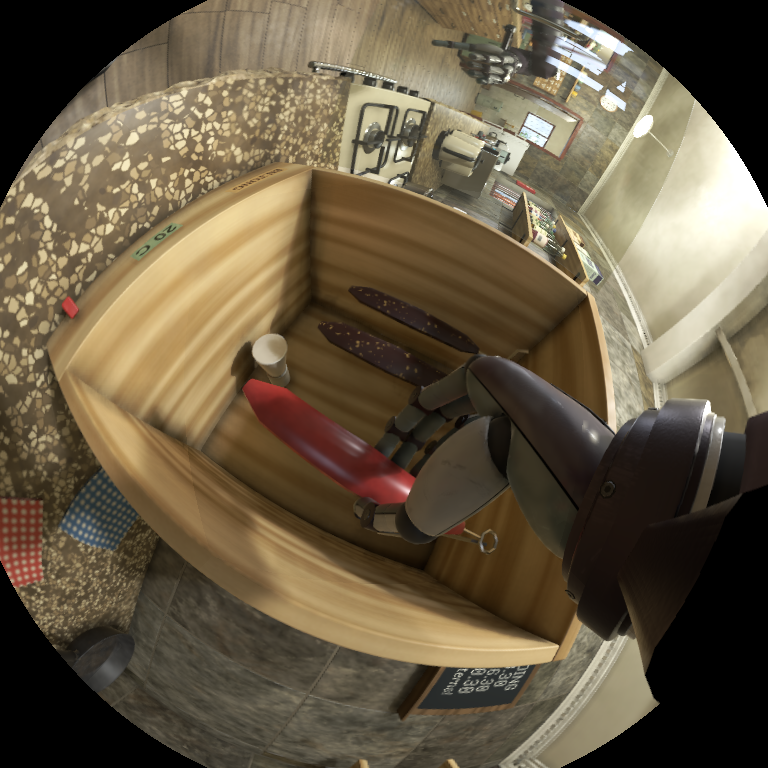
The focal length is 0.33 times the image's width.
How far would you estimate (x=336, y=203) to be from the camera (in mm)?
299

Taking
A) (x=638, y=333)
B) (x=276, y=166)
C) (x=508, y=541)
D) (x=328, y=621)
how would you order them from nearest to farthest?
(x=328, y=621)
(x=508, y=541)
(x=276, y=166)
(x=638, y=333)

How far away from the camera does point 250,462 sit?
1.156 ft

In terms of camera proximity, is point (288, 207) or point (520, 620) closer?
point (520, 620)

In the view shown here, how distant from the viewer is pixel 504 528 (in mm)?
224

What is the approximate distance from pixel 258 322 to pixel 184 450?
0.23 meters

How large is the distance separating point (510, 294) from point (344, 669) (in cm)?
81.7

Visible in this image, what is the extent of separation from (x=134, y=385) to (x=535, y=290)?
492mm

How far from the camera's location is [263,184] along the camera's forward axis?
0.22 m

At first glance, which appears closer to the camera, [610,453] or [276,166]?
[610,453]

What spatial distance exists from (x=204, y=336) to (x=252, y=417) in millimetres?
170

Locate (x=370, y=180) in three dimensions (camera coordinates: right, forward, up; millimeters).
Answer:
(-18, 258, 265)

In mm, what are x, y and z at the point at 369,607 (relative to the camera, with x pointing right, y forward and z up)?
(-8, 106, -128)

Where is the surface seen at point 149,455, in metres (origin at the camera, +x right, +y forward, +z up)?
(-0.176, 0.128, -0.054)

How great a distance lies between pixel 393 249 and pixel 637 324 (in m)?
2.31

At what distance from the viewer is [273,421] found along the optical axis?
0.515 ft

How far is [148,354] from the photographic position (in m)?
0.18

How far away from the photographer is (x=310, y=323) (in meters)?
0.49

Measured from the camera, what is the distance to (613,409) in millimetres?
165

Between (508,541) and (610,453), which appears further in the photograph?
(508,541)

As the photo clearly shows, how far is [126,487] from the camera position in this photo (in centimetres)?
7.6

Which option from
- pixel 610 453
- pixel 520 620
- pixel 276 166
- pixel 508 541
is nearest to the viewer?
pixel 610 453

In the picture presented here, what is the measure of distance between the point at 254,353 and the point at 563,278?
43.1 centimetres
